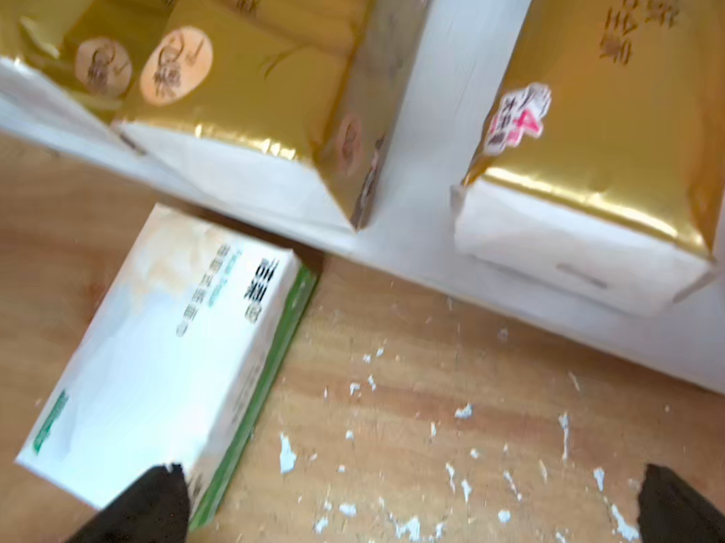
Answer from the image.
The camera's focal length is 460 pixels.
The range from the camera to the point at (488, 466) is 10 inches.
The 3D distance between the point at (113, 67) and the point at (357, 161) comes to 5 inches.
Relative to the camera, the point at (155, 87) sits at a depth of 7 inches.
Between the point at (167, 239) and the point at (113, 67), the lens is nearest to the point at (113, 67).
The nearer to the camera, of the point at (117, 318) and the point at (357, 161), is the point at (357, 161).
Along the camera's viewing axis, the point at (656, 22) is 5 inches out.
